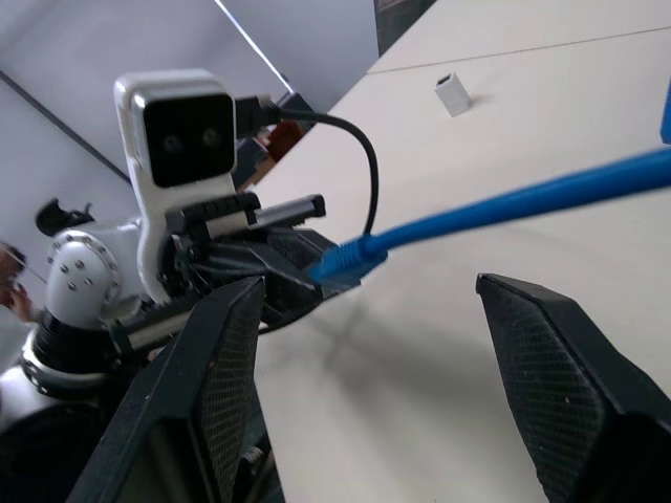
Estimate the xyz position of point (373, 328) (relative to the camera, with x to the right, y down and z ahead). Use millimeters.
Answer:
(28, 50, 271)

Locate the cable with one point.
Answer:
(525,199)

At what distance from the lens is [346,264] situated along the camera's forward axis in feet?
0.372

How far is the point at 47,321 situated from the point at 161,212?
0.168 metres

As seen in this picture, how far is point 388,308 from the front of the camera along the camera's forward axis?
27.4cm

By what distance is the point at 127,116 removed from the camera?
164 mm

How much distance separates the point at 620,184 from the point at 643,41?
1.010 feet

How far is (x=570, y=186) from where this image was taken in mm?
67

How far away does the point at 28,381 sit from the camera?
11.55 inches

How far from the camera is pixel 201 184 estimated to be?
18.7cm

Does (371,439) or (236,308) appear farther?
(371,439)

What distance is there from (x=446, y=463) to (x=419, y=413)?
0.031 m

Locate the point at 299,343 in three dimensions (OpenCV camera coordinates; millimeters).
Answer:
(-24, 69, 311)

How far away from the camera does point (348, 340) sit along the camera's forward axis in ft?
0.916

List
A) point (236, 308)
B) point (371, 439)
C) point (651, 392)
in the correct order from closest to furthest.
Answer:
point (651, 392) < point (236, 308) < point (371, 439)

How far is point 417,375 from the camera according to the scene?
0.224 meters

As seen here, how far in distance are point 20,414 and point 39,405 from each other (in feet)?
0.039

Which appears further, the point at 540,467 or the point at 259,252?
the point at 259,252
